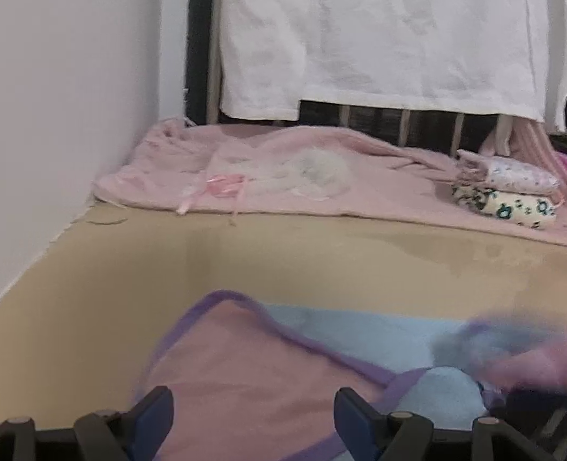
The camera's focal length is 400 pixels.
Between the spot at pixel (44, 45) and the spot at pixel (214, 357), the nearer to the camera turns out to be the spot at pixel (214, 357).
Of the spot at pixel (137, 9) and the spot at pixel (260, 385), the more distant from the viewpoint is the spot at pixel (137, 9).
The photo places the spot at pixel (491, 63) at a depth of 688 millimeters.
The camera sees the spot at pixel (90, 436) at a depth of 77 millimeters.
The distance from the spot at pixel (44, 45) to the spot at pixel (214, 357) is 360 millimeters.
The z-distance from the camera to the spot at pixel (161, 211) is 489 millimeters.
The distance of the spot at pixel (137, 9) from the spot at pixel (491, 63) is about 684 millimeters.
